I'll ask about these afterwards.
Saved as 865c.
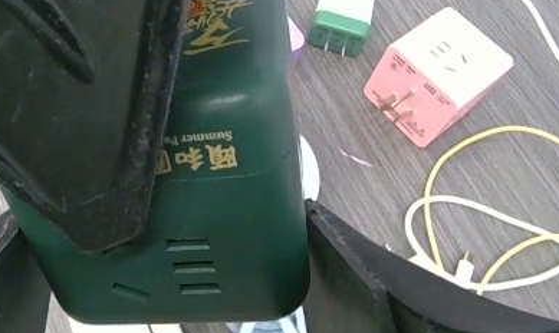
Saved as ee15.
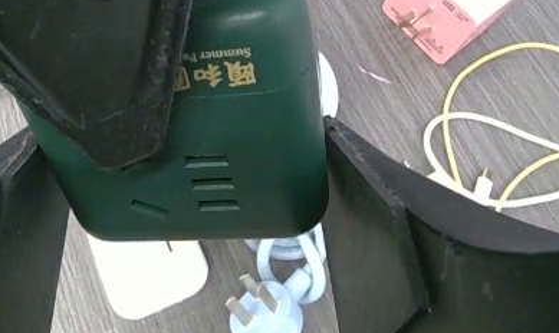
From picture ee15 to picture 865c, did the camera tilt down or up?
up
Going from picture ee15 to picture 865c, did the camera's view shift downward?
no
